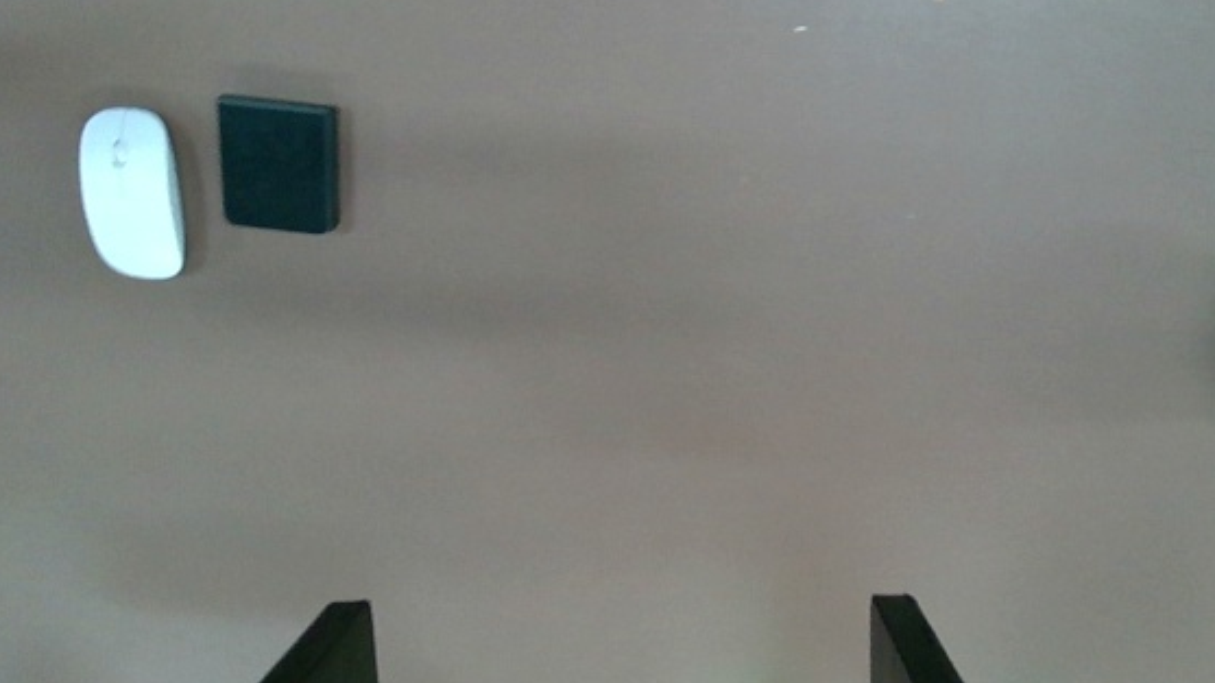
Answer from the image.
gripper aperture needed for the white mouse (cm)? Format: JSON -> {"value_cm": 6.1}
What would a ruler say the white mouse is, lengthwise (cm)? Format: JSON -> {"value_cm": 11.3}
Along the viewing direction, how far away is the white mouse (cm)? Format: JSON -> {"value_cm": 52.9}
